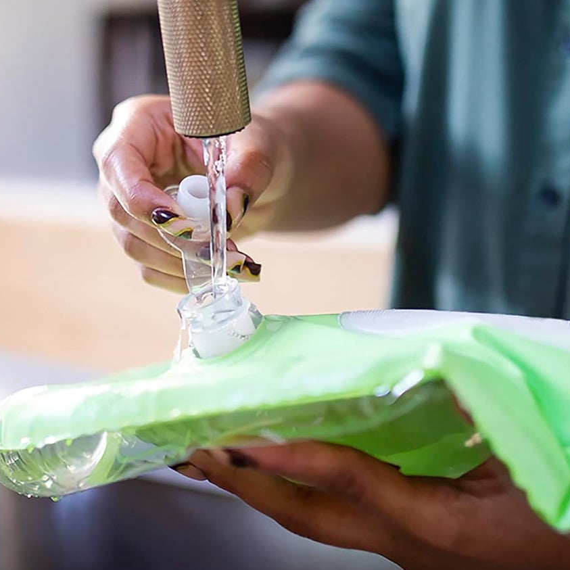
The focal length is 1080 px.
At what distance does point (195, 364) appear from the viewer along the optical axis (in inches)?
13.1

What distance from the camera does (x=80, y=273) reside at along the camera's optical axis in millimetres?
1781

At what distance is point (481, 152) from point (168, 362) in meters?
0.37

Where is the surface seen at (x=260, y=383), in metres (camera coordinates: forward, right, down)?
(0.27, -0.01, 0.02)

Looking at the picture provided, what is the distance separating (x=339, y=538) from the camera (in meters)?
0.31

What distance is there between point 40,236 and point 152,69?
519 millimetres

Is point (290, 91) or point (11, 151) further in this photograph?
point (11, 151)

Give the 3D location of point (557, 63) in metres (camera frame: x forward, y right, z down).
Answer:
(0.64, 0.16, -0.13)

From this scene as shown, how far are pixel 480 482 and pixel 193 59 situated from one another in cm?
13

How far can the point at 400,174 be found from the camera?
2.55 ft

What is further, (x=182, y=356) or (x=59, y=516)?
(x=59, y=516)

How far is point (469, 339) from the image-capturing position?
27cm

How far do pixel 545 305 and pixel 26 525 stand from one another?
34 centimetres

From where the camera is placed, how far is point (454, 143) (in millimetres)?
696

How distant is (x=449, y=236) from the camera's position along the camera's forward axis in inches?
28.0

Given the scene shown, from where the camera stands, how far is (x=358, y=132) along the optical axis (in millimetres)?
733

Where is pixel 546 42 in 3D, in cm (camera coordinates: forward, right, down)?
(64, 15, -14)

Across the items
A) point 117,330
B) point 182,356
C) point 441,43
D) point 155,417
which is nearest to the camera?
point 155,417

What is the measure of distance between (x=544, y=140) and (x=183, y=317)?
0.37 meters

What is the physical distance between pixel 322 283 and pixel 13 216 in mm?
585

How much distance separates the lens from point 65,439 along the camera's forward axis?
30cm

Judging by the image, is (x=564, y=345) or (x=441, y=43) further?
(x=441, y=43)

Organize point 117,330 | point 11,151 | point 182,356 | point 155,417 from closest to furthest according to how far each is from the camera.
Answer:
point 155,417 → point 182,356 → point 117,330 → point 11,151
